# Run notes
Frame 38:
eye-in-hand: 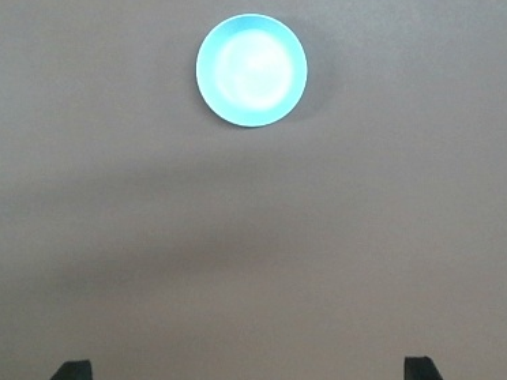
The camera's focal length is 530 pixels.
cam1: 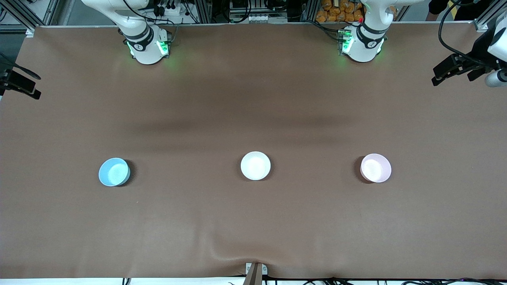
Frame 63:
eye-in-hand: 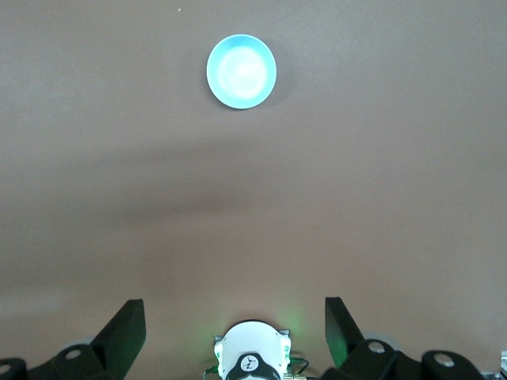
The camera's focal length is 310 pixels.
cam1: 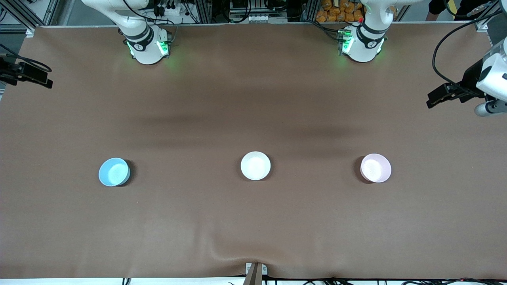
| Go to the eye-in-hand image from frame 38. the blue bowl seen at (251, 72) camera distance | 60.1 cm |
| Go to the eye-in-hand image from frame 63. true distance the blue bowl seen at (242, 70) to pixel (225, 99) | 6.2 cm |
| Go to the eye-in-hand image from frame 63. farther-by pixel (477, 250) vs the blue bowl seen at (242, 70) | 13.0 cm |
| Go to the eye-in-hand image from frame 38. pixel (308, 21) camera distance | 58.9 cm |
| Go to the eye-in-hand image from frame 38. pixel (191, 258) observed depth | 65.4 cm |
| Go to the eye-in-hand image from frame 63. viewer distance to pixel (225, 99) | 54.8 cm |
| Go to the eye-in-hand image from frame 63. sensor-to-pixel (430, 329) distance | 75.3 cm |
